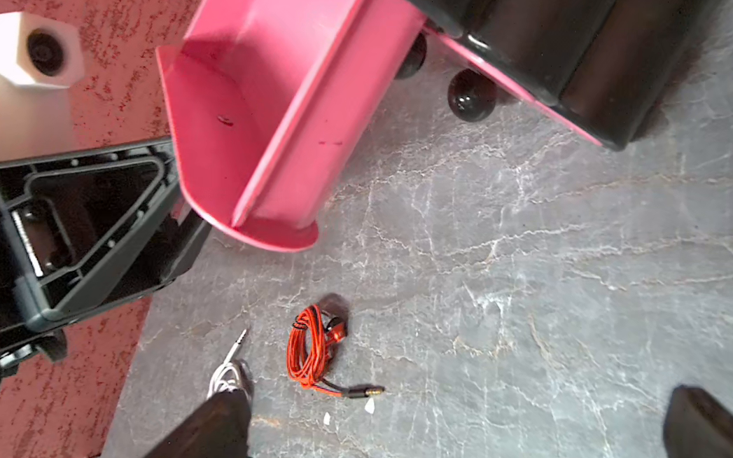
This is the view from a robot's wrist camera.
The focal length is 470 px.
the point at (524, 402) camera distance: 24.6 centimetres
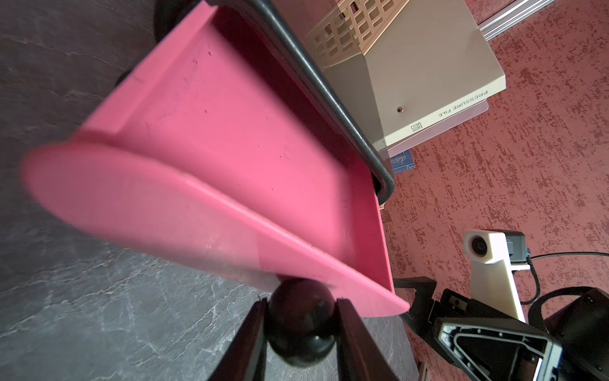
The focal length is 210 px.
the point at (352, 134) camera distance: 13.4 centimetres
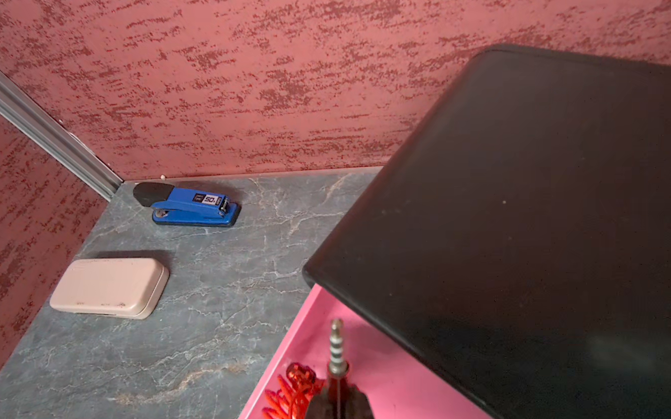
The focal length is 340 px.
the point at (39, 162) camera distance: 56.5 centimetres
